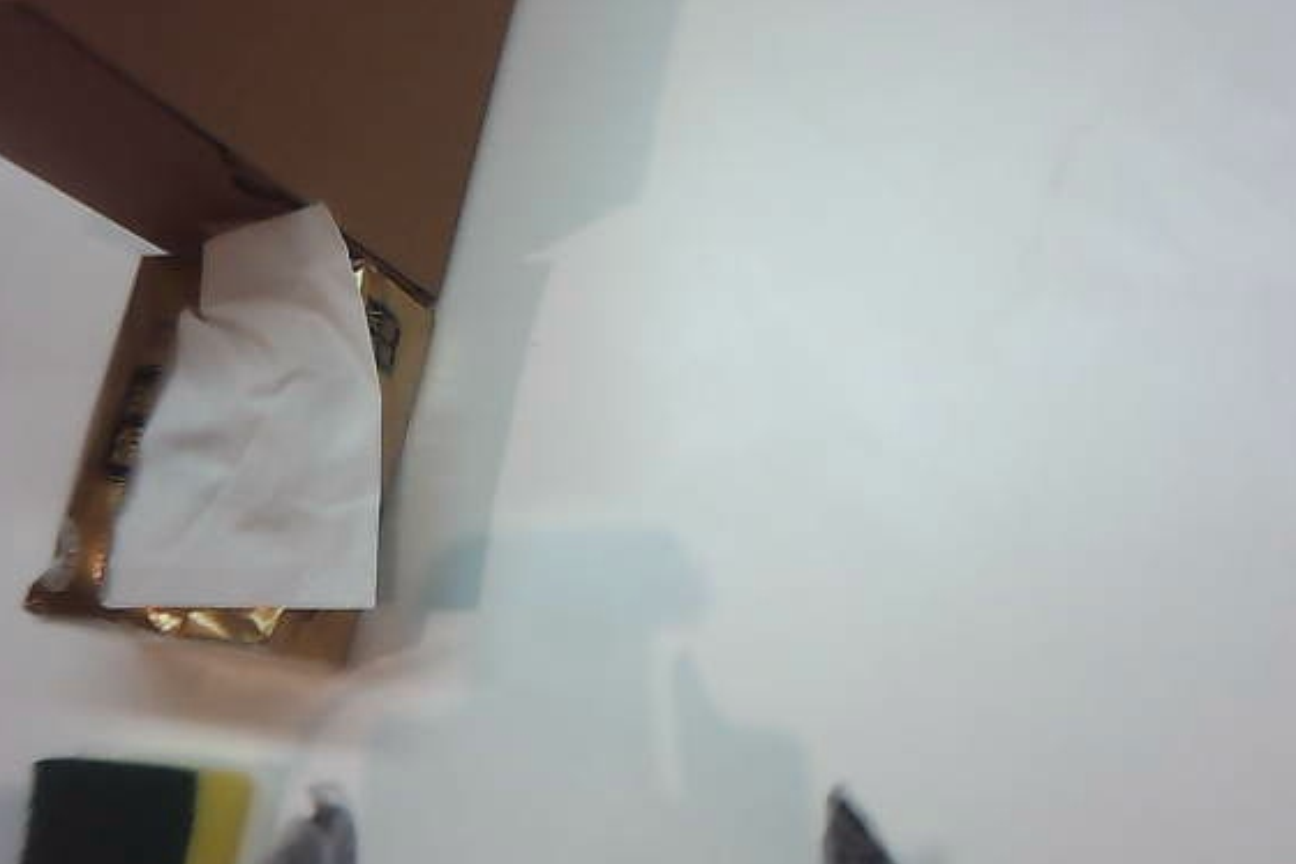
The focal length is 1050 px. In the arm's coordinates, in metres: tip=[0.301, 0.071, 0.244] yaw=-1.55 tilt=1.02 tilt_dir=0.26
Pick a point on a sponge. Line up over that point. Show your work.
Sponge: at (128, 855)
Spot straight below the gripper: (953, 862)
Offset right in the image ≈ -0.256 m
Offset up in the image ≈ -0.005 m
Image right, in the arm's axes = (cos(yaw), sin(yaw)) = (cos(-1.55), sin(-1.55)) = (0.021, -1.000)
Image up, in the arm's axes = (-sin(yaw), cos(yaw)) = (1.000, 0.021)
Move = offset right * image right + offset up * image up = -0.256 * (0.021, -1.000) + (-0.005) * (1.000, 0.021) = (-0.010, 0.256) m
New position = tip + move = (0.301, 0.071) + (-0.010, 0.256) = (0.291, 0.327) m
Length of the move = sqrt((-0.010)^2 + 0.256^2) = 0.256 m
Lined up to begin with (within 0.02 m)? 0.256 >= 0.02, so no
